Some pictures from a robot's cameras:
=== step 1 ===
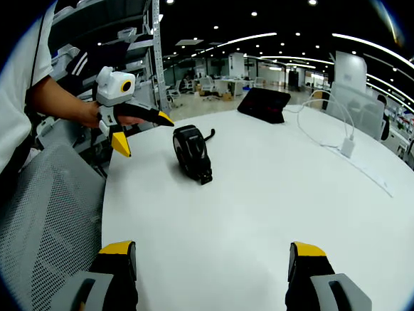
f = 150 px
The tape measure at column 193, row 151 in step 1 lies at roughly 25.3 centimetres from the camera.
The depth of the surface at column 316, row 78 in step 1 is 404.7 centimetres.
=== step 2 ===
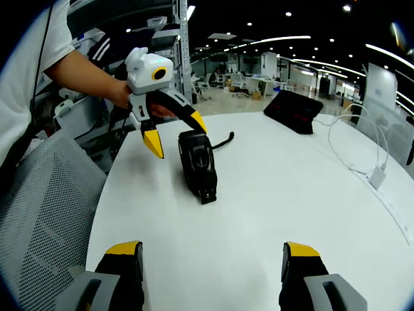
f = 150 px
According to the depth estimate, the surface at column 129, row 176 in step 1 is 30.1 centimetres from the camera.
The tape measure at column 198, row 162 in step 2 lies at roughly 20.7 centimetres from the camera.
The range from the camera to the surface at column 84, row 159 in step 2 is 24.7 centimetres.
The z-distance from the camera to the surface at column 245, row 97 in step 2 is 415.6 centimetres.
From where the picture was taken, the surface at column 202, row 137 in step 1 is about 26.1 centimetres away.
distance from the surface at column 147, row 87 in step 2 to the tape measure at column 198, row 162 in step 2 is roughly 16.2 centimetres
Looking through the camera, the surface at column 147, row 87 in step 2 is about 22.9 centimetres away.
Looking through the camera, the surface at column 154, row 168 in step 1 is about 31.9 centimetres away.
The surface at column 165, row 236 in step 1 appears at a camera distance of 17.4 centimetres.
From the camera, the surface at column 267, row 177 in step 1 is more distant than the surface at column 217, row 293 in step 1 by 15.4 centimetres.
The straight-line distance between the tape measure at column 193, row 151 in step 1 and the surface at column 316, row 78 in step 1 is 634.4 centimetres.
